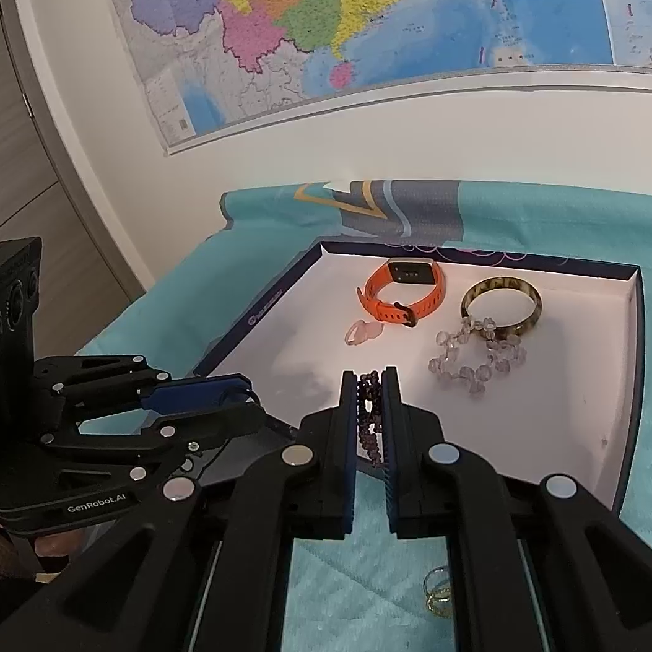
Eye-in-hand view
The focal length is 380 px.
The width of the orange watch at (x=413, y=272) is 6.7 centimetres.
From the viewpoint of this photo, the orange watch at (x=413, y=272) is 31.9 centimetres away.
